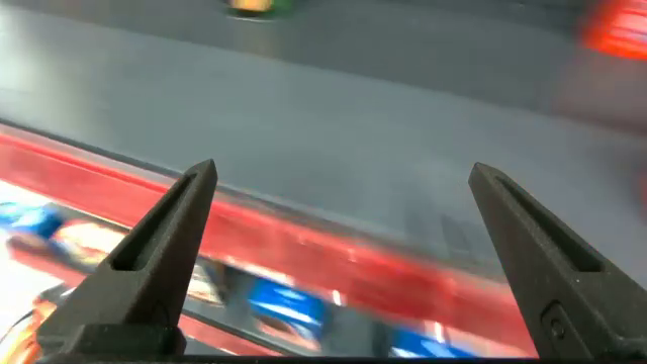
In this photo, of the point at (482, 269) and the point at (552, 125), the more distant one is the point at (552, 125).
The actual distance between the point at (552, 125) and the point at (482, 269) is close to 13.8 centimetres.
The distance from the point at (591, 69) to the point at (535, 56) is 4.6 centimetres.
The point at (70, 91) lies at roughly 25.3 centimetres from the camera.
